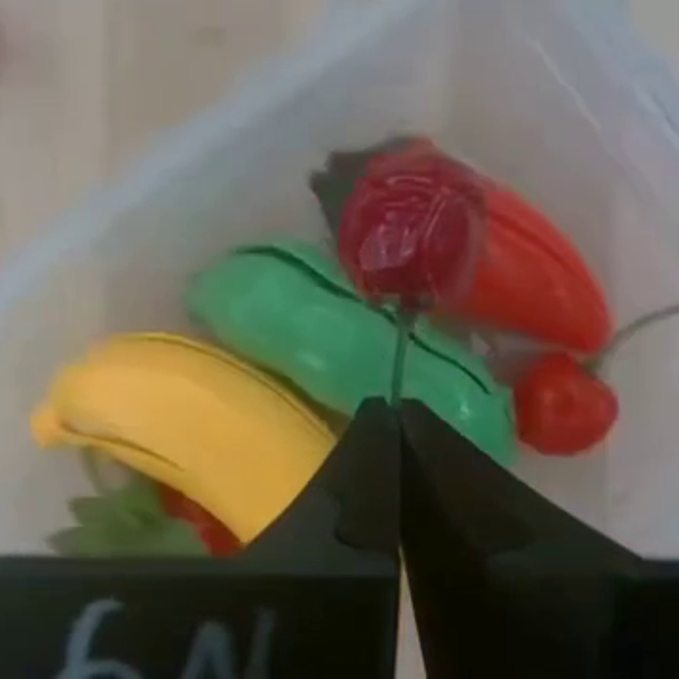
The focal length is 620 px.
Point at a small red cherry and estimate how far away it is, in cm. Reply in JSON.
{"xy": [563, 406], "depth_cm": 14.4}
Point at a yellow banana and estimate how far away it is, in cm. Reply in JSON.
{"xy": [191, 423], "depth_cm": 13.3}
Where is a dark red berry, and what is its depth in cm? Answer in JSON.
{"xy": [413, 227], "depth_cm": 12.8}
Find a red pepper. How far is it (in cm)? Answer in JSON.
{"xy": [533, 271], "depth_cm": 13.8}
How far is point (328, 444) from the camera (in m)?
0.141
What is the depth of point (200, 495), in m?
0.135
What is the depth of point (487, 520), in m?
0.064
